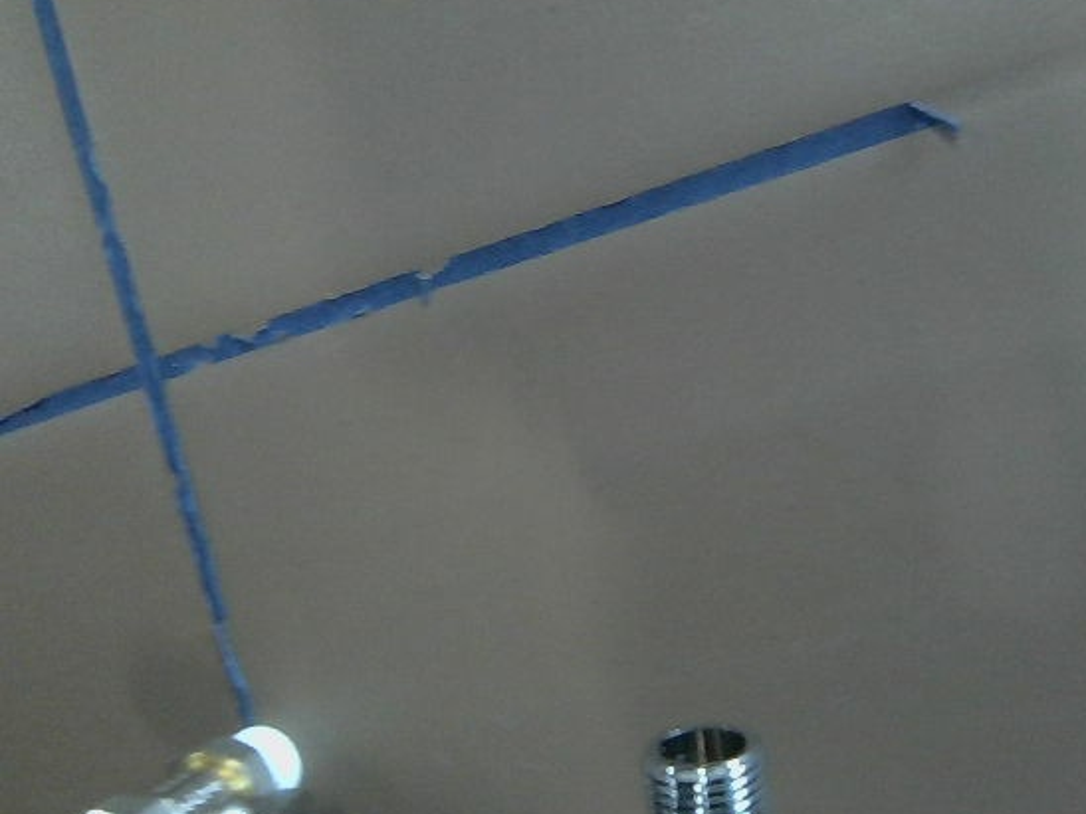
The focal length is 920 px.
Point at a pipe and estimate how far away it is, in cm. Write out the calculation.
Location: (704, 787)
Edges: (648, 804), (763, 797)
Size in pixels = √((763 − 648)² + (804 − 797)²) = 115 px
Real size ≈ 2.2 cm
Distance = focal length × real size / size in pixels = 920 × 2.2 / 115 = 17.6 cm
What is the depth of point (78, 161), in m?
0.370
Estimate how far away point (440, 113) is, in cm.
33.1
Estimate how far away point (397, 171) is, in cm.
33.7
